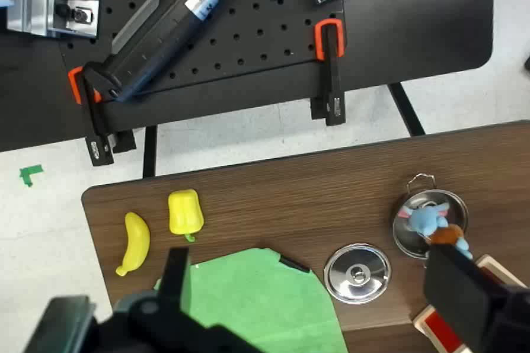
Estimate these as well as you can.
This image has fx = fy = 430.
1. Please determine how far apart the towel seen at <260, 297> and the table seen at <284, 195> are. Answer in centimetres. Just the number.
15.6
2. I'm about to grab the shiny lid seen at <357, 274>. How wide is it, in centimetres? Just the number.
9.6
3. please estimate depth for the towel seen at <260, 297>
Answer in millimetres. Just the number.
641
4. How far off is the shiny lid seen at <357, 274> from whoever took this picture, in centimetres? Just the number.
62.7
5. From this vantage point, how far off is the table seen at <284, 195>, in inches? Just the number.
23.6
